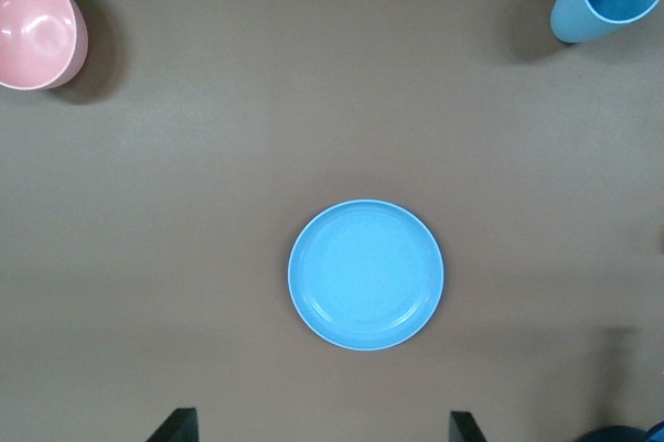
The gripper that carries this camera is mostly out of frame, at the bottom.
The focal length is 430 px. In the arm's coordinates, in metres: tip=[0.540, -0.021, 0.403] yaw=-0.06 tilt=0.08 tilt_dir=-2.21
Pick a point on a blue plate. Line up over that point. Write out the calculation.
Blue plate: pixel (366, 265)
Where the gripper would land: (357, 256)
Gap right in the picture ~ 0.013 m
Gap up in the picture ~ -0.011 m
Picture right, in the arm's axes = (cos(yaw), sin(yaw)) = (cos(-0.06), sin(-0.06)) = (0.998, -0.060)
Picture up, in the arm's axes = (-sin(yaw), cos(yaw)) = (0.060, 0.998)
Move = gap right * picture right + gap up * picture up = 0.013 * (0.998, -0.060) + (-0.011) * (0.060, 0.998) = (0.012, -0.012) m
Goal = tip + move = (0.540, -0.021) + (0.012, -0.012) = (0.552, -0.033) m
Distance to move = sqrt(0.012**2 + (-0.012)**2) = 0.017 m
Lined up already (within 0.02 m)? 0.017 < 0.02, so yes
